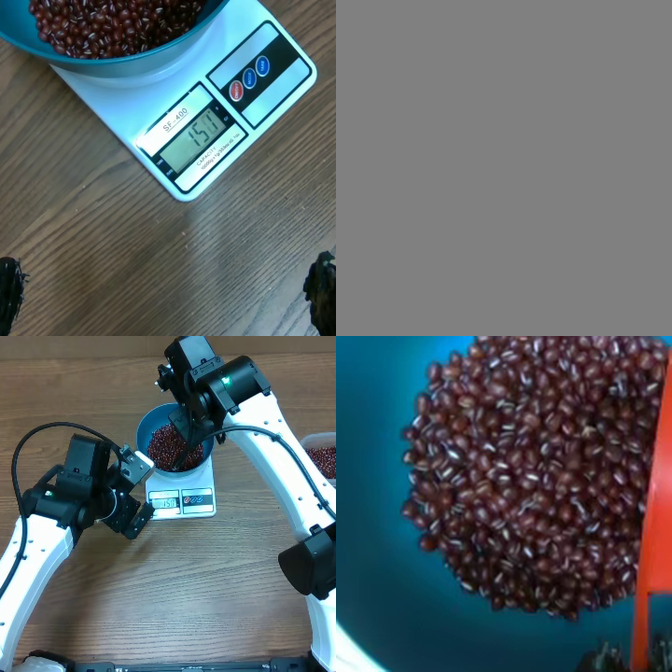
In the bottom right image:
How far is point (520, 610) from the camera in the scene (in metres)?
0.242

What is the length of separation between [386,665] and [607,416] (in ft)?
0.377

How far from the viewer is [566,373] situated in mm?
223

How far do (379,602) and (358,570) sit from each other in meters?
0.013

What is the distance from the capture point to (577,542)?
0.752ft

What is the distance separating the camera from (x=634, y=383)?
0.220m

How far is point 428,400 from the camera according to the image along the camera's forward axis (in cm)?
23.9

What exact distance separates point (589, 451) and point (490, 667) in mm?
86

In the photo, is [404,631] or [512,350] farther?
[512,350]

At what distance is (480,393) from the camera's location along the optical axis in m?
0.235

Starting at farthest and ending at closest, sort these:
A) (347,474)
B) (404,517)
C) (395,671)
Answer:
(404,517) > (347,474) > (395,671)

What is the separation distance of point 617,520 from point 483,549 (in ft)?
0.182

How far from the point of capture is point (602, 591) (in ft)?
0.772

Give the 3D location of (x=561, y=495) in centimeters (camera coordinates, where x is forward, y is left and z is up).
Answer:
(22.5, -2.3, 0.3)

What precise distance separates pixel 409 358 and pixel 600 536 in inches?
3.89

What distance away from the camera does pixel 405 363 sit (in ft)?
0.750

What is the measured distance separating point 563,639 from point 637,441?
8.5 cm

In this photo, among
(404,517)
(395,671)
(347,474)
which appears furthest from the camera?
(404,517)

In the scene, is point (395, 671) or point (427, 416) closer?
point (395, 671)

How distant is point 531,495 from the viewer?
0.228 m

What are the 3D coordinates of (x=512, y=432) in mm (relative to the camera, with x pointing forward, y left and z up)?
(230, -4, 28)

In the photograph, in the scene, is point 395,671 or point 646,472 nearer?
point 395,671

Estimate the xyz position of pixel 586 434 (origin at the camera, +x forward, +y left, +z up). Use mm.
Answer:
(219, -31, 27)
